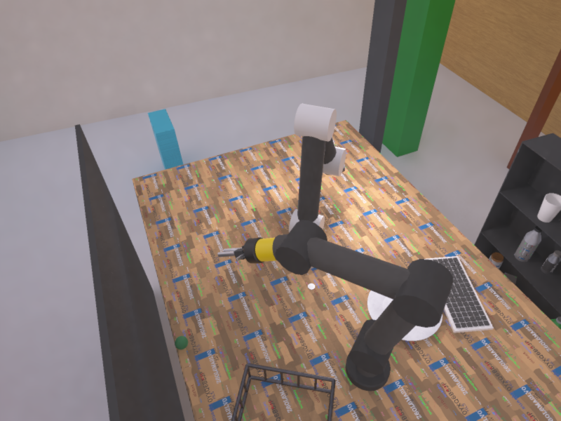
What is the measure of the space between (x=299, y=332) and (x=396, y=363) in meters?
0.32

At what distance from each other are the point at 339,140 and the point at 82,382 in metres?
1.86

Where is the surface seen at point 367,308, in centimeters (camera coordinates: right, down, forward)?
(30.0, 33.9, 140.6)

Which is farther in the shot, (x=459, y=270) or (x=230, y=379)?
(x=459, y=270)

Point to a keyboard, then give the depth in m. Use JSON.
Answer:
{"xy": [463, 300], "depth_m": 1.396}

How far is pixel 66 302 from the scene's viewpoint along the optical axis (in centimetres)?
251.1

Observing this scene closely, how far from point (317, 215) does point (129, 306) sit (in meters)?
0.74

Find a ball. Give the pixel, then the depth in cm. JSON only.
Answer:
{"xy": [181, 342], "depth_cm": 129.4}

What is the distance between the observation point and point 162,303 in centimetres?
248.1

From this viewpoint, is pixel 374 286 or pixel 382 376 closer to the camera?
pixel 374 286

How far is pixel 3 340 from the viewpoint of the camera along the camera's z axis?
2.34 meters

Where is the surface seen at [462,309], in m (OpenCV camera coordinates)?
(0.615, 0.335, 1.371)

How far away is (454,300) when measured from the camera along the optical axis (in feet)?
4.58

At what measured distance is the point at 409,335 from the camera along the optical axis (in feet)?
4.32

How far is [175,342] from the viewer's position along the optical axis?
1301 millimetres

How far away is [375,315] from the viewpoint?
1.37 meters

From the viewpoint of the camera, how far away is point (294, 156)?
6.675ft

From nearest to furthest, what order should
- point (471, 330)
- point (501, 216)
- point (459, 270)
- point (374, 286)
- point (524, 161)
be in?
point (374, 286) → point (471, 330) → point (459, 270) → point (524, 161) → point (501, 216)

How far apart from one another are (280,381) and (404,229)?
80.1 centimetres
